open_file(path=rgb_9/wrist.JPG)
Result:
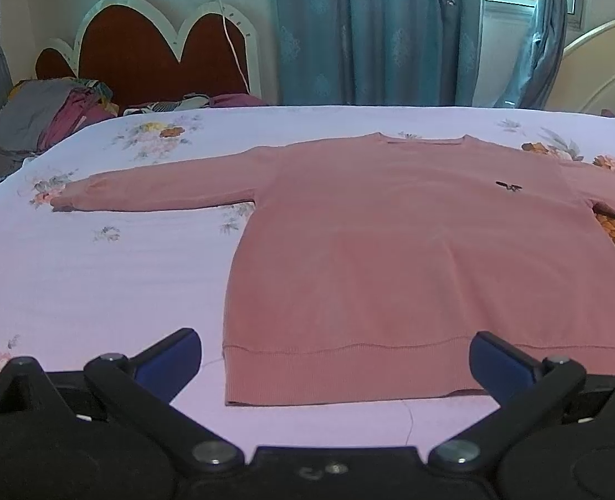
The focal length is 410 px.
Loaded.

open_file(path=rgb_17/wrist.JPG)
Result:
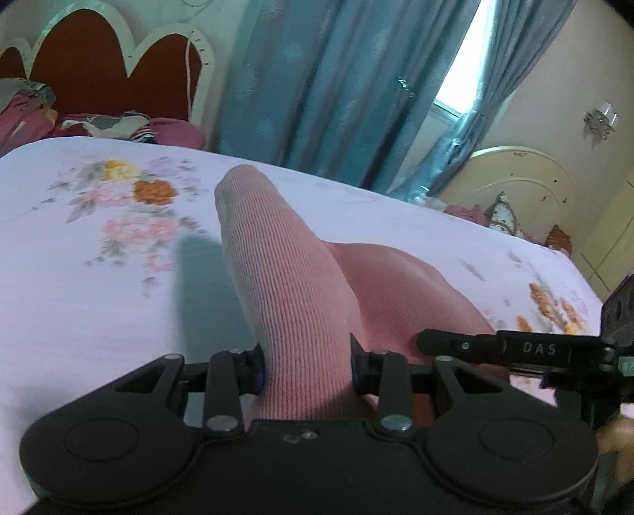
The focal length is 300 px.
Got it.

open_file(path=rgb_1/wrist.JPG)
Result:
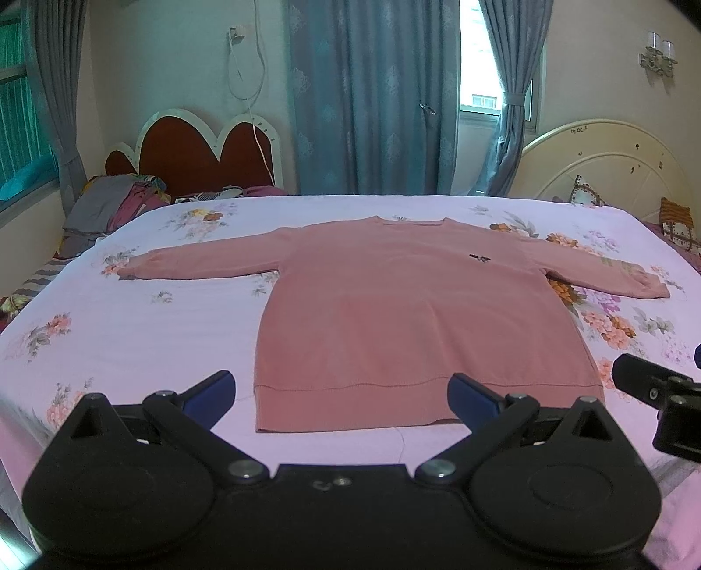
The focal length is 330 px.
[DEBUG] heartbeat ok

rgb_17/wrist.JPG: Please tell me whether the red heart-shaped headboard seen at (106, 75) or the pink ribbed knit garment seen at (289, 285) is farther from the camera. The red heart-shaped headboard, I'd say.
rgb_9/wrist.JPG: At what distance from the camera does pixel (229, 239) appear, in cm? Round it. The camera is 52 centimeters from pixel (229, 239).
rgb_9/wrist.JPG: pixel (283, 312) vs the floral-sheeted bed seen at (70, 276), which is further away The floral-sheeted bed seen at (70, 276), it's more distant.
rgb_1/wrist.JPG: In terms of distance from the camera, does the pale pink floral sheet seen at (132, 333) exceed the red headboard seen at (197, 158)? No.
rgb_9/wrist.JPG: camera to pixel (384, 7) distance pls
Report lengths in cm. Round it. 142 centimeters.
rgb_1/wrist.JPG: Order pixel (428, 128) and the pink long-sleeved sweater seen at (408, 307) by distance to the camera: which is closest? The pink long-sleeved sweater seen at (408, 307).
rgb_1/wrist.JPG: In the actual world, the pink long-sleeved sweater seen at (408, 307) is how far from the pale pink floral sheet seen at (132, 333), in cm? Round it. Approximately 44 centimeters.
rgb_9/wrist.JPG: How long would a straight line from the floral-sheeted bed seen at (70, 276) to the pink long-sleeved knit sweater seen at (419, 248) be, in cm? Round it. It's about 45 centimeters.
